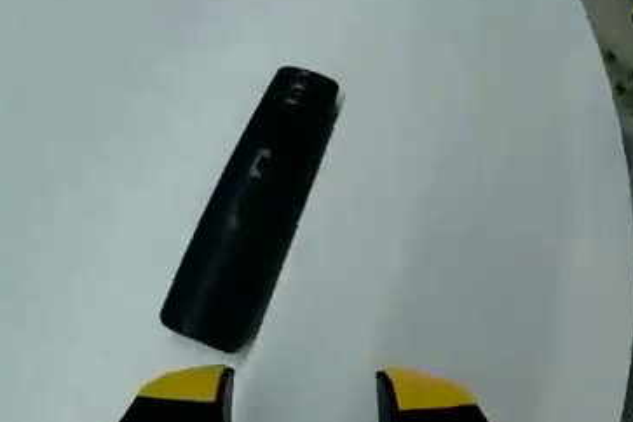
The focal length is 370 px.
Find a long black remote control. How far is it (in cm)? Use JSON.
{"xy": [224, 285], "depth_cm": 15.9}
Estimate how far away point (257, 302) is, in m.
0.16
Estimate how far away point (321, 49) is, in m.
0.24
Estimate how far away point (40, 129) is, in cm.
19.1
